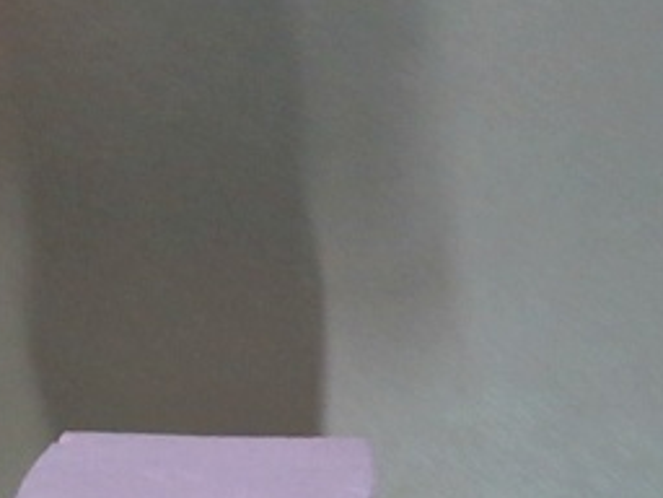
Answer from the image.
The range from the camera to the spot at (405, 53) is 23.9 centimetres.
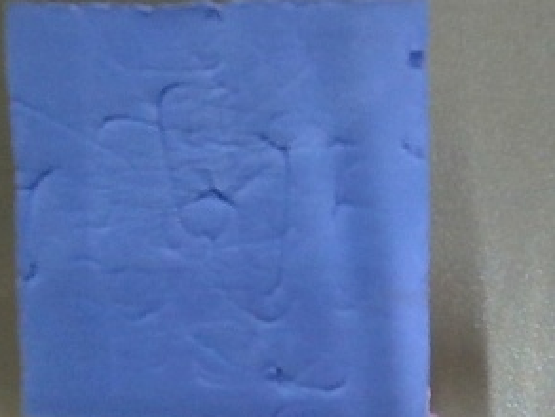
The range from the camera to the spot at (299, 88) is 10.1 centimetres.
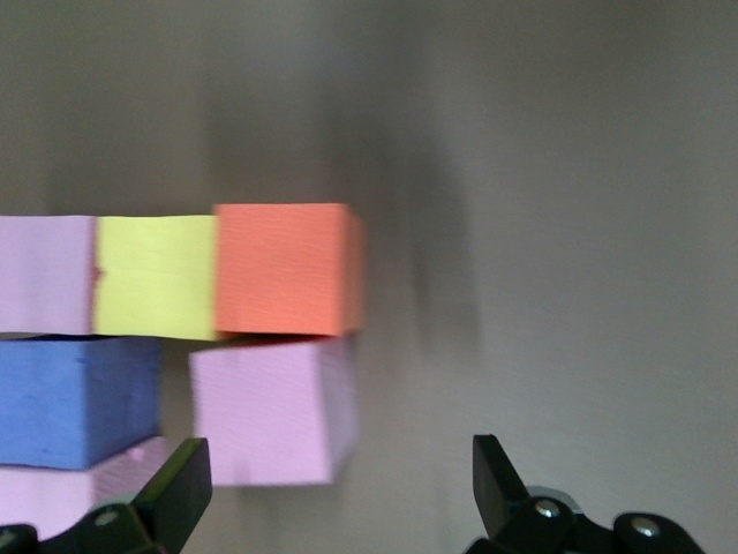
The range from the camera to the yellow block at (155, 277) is 21.3 centimetres.
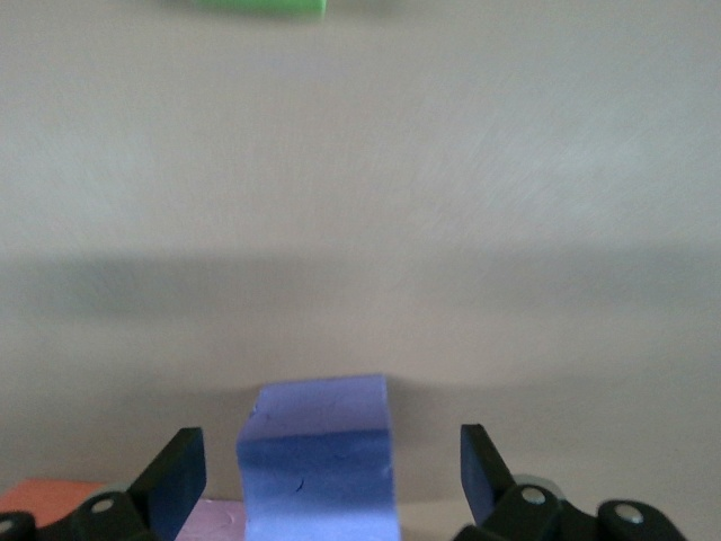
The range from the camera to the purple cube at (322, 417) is 17.1 centimetres.
